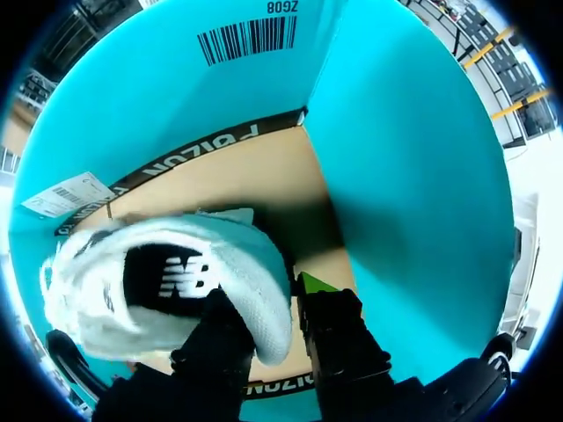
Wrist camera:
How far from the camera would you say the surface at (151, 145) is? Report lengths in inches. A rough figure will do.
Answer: 4in
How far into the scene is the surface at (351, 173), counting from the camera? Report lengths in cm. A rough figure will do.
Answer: 11cm
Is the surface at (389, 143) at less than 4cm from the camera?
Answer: no
